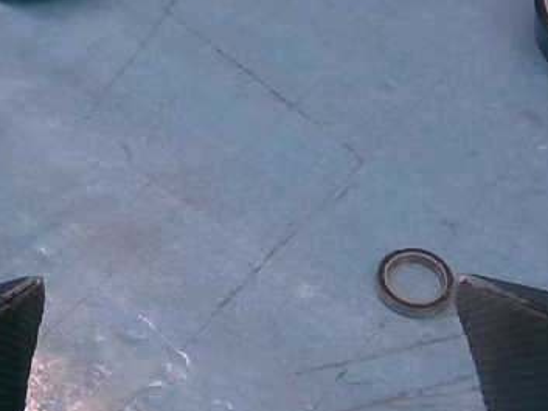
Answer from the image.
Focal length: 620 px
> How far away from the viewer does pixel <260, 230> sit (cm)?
Maybe 18.7 cm.
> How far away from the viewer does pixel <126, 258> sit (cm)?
Maybe 18.2 cm.
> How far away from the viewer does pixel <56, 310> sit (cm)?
Maybe 17.1 cm.
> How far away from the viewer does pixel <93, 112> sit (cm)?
Maybe 22.2 cm.
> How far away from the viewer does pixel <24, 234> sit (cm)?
Maybe 18.8 cm.
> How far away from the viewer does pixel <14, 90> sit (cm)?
Maybe 23.2 cm.
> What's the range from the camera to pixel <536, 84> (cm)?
I'd estimate 22.3 cm.
